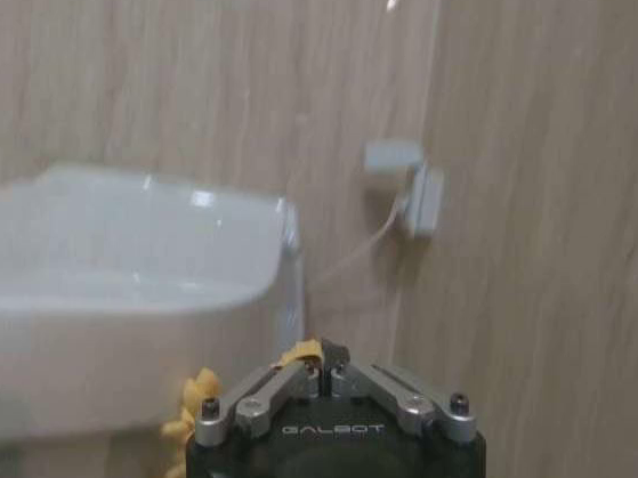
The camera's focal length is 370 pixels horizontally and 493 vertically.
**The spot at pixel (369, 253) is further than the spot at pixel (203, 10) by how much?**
The gap is 12.2 cm.

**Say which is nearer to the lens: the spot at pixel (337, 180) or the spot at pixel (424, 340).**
The nearer one is the spot at pixel (424, 340).

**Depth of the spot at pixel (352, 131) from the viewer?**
The camera is 83.4 cm from the spot at pixel (352, 131).

